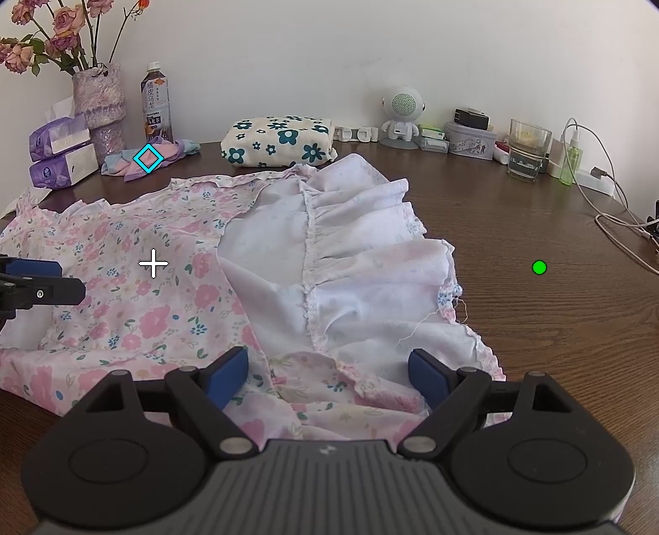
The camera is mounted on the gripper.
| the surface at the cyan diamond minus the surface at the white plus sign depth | 24.9 centimetres |
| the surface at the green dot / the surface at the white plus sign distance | 34.0 centimetres |
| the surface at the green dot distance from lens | 25.1 centimetres |
